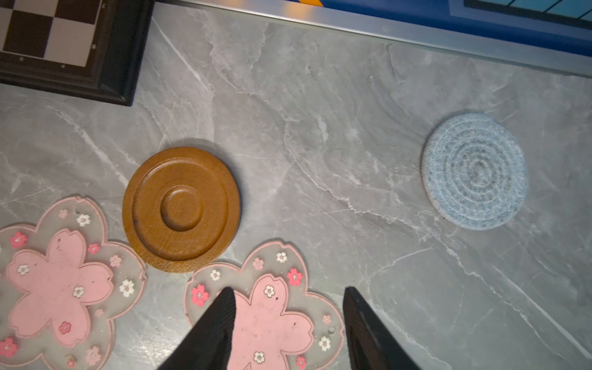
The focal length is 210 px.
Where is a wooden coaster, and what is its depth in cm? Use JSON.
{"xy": [182, 199], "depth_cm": 20.2}
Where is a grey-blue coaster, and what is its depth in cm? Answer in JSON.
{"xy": [473, 165], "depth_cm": 20.5}
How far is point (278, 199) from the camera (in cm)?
20.7
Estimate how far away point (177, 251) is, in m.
0.20
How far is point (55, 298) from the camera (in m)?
0.20
